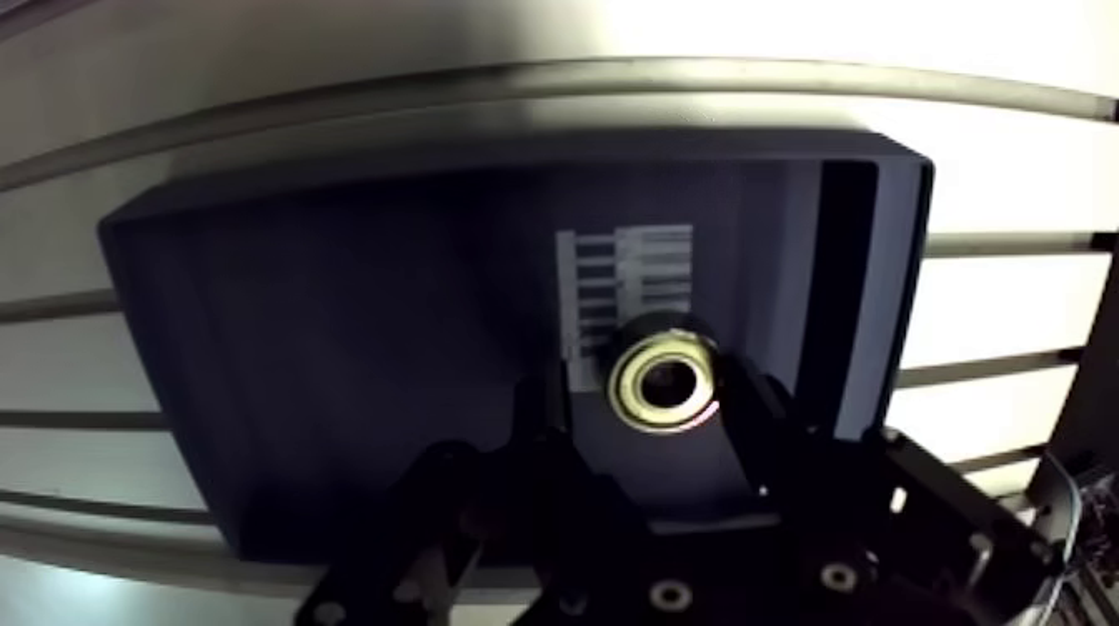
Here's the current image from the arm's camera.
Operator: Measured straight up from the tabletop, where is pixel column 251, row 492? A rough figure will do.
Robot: around 2 cm
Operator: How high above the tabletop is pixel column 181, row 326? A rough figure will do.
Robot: around 2 cm
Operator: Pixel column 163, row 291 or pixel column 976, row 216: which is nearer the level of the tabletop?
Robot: pixel column 976, row 216
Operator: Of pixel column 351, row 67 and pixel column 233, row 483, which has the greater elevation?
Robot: pixel column 233, row 483
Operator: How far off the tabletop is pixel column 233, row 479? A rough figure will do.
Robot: around 2 cm
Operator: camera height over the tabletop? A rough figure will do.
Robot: around 16 cm
